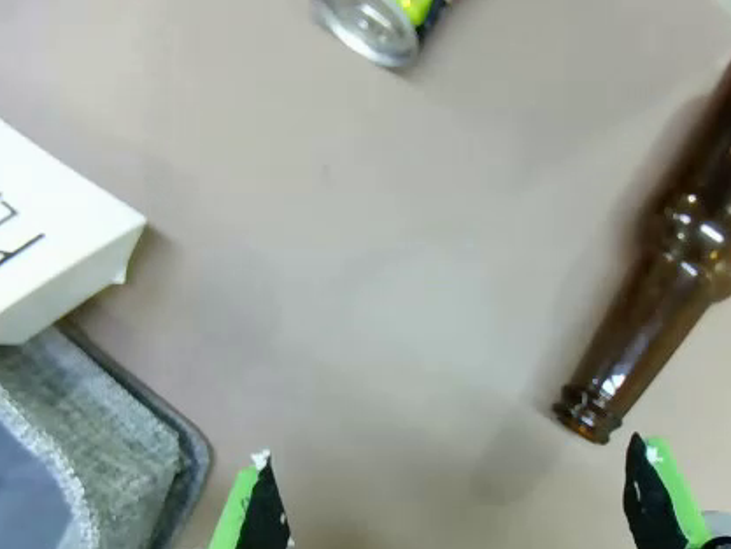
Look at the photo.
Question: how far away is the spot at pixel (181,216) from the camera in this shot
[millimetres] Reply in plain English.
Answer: The z-distance from the camera to the spot at pixel (181,216) is 257 mm.

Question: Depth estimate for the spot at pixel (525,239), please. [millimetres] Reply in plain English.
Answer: From the viewpoint of this photo, the spot at pixel (525,239) is 258 mm away.

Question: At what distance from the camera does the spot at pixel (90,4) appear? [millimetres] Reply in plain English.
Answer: The spot at pixel (90,4) appears at a camera distance of 273 mm.

